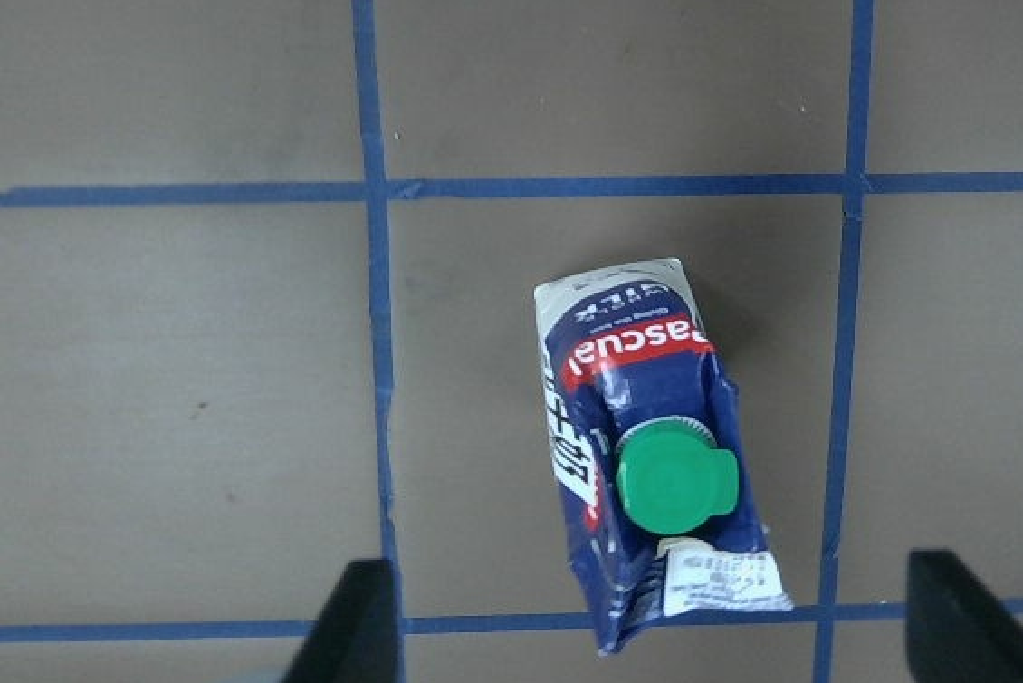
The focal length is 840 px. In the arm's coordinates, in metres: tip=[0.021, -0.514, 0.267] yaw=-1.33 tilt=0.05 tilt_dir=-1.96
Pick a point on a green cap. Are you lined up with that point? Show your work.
Green cap: at (678, 479)
Going straight down, the gripper lands at: (613, 430)
Error right in the picture ~ 0.018 m
Error up in the picture ~ -0.012 m
Picture right, in the arm's axes = (cos(yaw), sin(yaw)) = (cos(-1.33), sin(-1.33)) = (0.238, -0.971)
Picture up, in the arm's axes = (-sin(yaw), cos(yaw)) = (0.971, 0.238)
Move = error right * picture right + error up * picture up = 0.018 * (0.238, -0.971) + (-0.012) * (0.971, 0.238) = (-0.007, -0.020) m
Target = tip + move = (0.021, -0.514) + (-0.007, -0.020) = (0.014, -0.534) m
Distance to move = sqrt((-0.007)**2 + (-0.020)**2) = 0.021 m
Lined up (within 0.02 m)? 0.021 >= 0.02, so no
